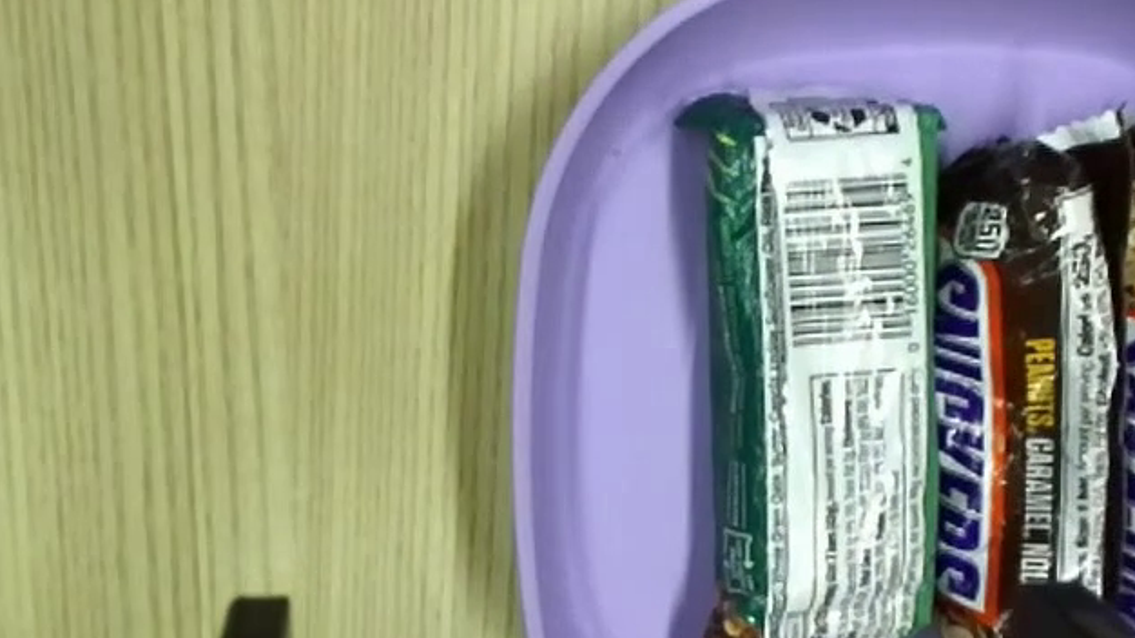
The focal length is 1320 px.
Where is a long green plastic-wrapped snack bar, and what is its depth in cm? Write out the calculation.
Position in the image: (820, 193)
Endpoints: (713, 399), (928, 392)
Span in the image = √((928 − 713)² + (399 − 392)²) = 215 px
Physical span ≈ 4.2 cm
Distance = focal length × physical span / span in the image = 1320 × 4.2 / 215 = 25.8 cm
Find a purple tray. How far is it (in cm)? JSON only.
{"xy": [1014, 33], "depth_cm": 27.5}
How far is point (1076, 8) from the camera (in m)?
0.266
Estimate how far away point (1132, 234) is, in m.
0.265
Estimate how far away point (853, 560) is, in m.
0.272
